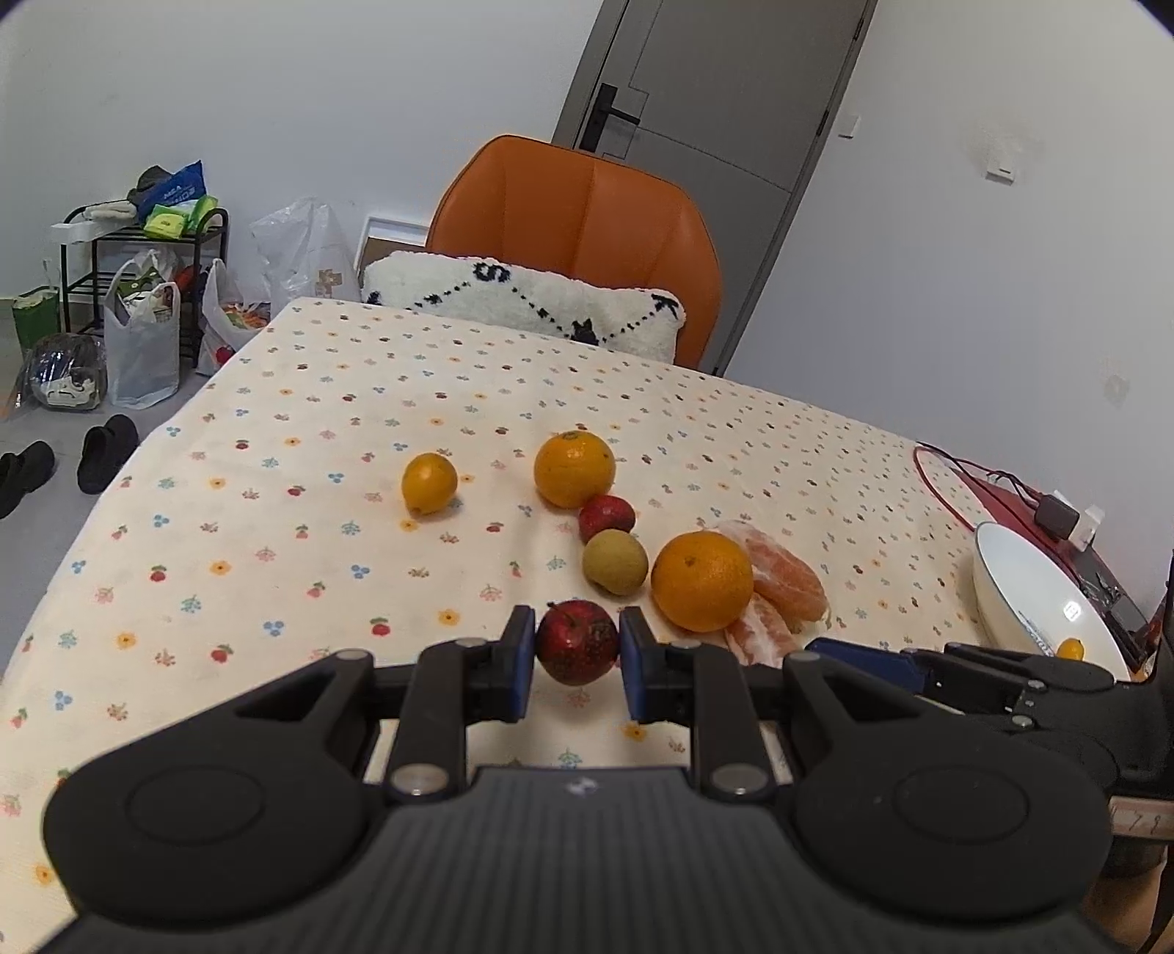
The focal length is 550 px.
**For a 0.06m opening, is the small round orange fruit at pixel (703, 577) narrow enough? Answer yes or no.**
yes

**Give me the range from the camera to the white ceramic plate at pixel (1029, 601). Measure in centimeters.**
The white ceramic plate at pixel (1029, 601) appears at a camera distance of 34.3cm.

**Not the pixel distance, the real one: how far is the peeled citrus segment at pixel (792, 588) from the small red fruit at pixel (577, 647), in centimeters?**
A straight line from the peeled citrus segment at pixel (792, 588) to the small red fruit at pixel (577, 647) would be 13.3cm long.

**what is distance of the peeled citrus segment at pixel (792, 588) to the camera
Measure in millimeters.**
From where the picture was taken, the peeled citrus segment at pixel (792, 588) is about 231mm away.

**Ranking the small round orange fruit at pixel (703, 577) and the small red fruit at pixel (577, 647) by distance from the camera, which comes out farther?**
When the small round orange fruit at pixel (703, 577) and the small red fruit at pixel (577, 647) are compared by camera distance, the farther is the small round orange fruit.

